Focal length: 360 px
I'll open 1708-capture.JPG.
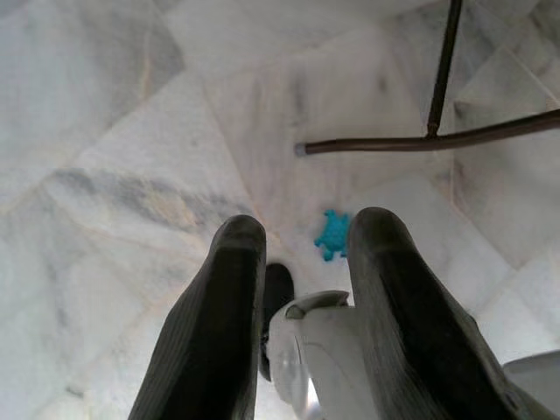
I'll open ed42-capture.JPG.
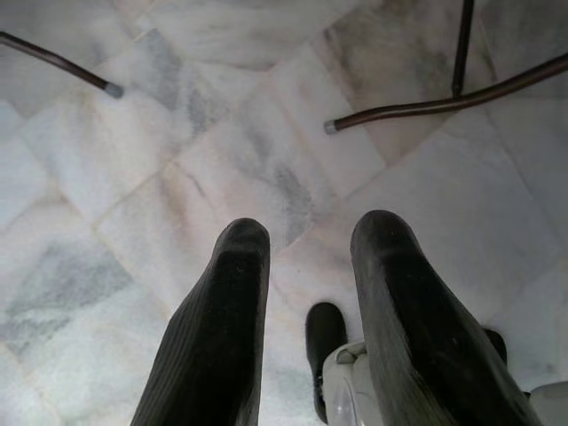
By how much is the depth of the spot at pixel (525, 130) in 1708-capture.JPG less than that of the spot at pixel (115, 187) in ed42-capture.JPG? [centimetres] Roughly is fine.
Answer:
26 cm
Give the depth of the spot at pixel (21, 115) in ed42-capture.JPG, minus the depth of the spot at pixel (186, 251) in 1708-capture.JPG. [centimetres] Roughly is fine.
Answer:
11 cm
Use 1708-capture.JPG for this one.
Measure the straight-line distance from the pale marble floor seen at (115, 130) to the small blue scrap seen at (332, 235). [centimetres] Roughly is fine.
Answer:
44 cm
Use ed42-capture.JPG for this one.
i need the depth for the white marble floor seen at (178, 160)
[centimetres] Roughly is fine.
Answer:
69 cm
